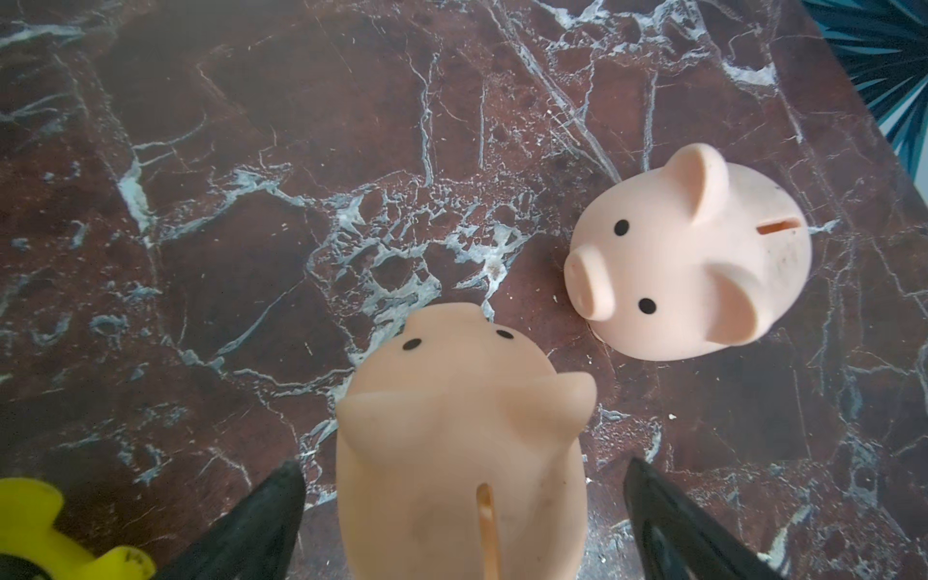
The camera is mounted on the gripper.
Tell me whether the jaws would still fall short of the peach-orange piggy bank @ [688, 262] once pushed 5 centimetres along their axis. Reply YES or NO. YES
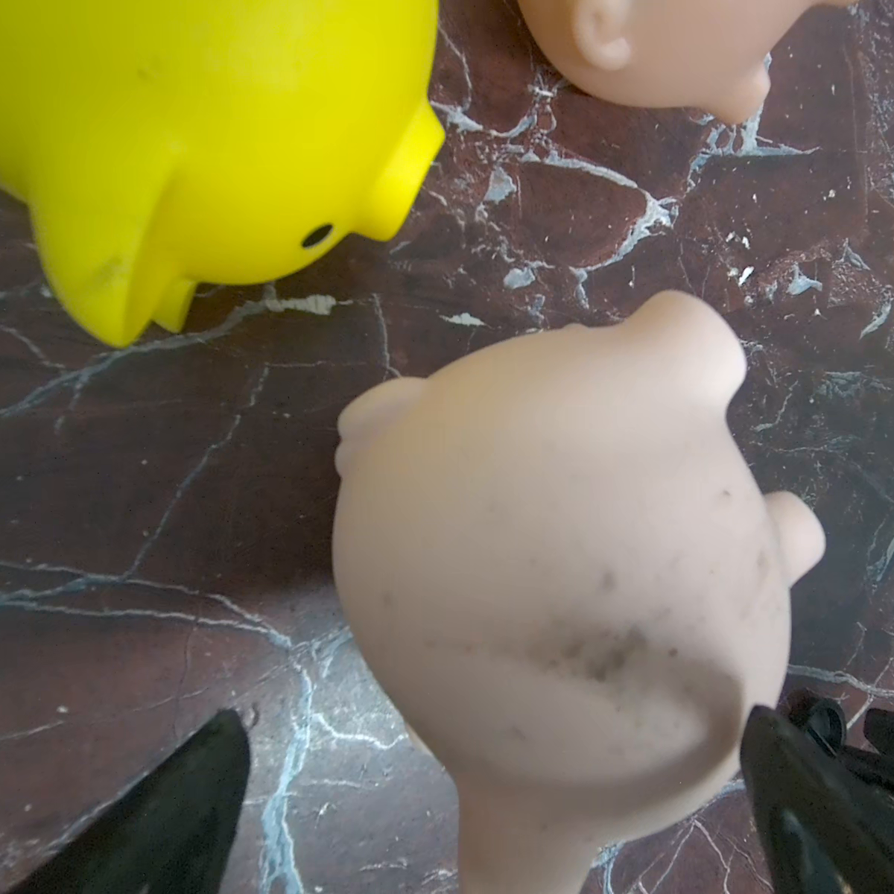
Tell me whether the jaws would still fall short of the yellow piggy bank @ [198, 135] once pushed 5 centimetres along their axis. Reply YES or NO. NO
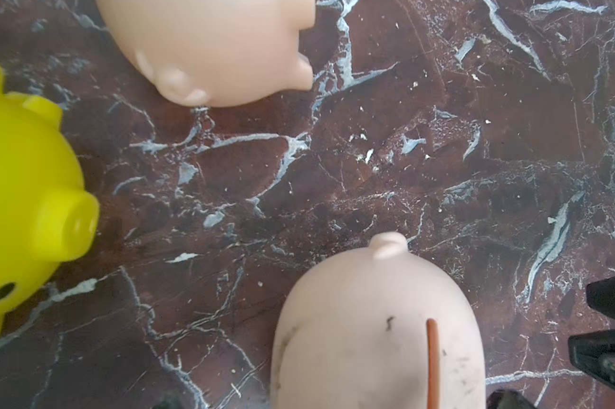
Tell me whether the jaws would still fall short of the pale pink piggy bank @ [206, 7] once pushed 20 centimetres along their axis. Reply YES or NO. NO
